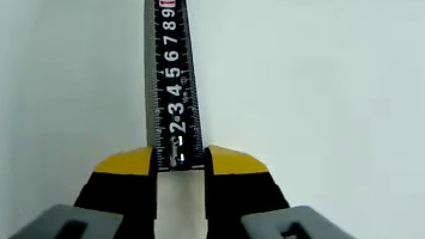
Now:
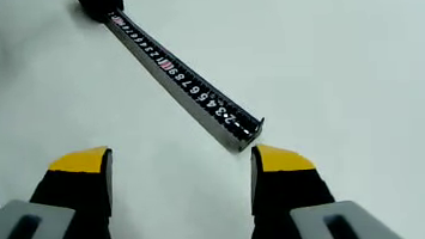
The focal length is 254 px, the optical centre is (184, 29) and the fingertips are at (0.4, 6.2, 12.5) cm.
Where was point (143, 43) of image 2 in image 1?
out of view
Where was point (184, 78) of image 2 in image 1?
[173, 29]
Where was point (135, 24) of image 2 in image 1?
out of view
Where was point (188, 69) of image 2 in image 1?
[185, 23]
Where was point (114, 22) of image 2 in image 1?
out of view
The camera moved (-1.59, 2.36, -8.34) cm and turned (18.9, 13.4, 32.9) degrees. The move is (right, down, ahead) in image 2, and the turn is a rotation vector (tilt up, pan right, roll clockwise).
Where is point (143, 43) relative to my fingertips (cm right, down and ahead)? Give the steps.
Match in image 1: out of view, so can't triangulate
Depth ≈ 25.7 cm
Right of the camera = (x - centre x) · depth / focal length = (143 - 184) · 25.7 / 254 = -4.1 cm
Down from the camera = (y - centre y) · depth / focal length = (43 - 29) · 25.7 / 254 = 1.4 cm
From the fingertips = (right, down, depth) - fingertips = (-4.1, 1.4, 25.7) - (0.4, 6.2, 12.5) = (-4.5, -4.8, 13.2) cm
If I closed now, would that point be between the fingertips? no
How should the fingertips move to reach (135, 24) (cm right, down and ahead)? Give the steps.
Match in image 1: out of view, so can't triangulate
Depth ≈ 28.7 cm
Right of the camera = (x - centre x) · depth / focal length = (135 - 184) · 28.7 / 254 = -5.5 cm
Down from the camera = (y - centre y) · depth / focal length = (24 - 29) · 28.7 / 254 = -0.6 cm
From the fingertips = (right, down, depth) - fingertips = (-5.5, -0.6, 28.7) - (0.4, 6.2, 12.5) = (-5.9, -6.8, 16.2) cm
If I closed now, would that point be between the fingertips? no
